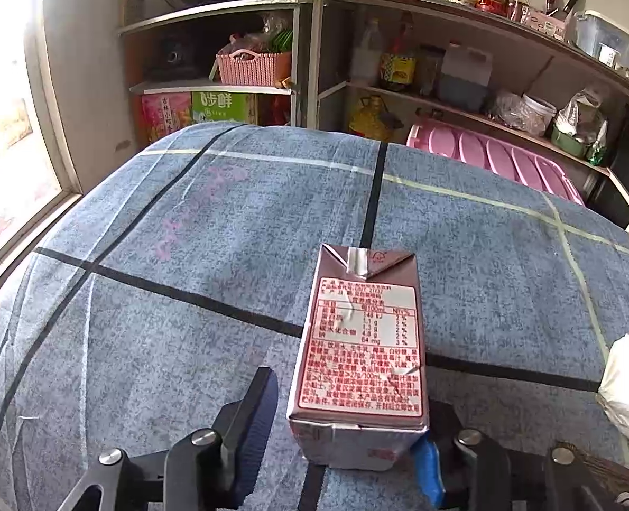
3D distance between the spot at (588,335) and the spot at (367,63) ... 101.6 centimeters
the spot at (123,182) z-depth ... 25.1 centimeters
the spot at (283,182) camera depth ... 24.2 centimeters
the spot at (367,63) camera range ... 90.8 centimeters
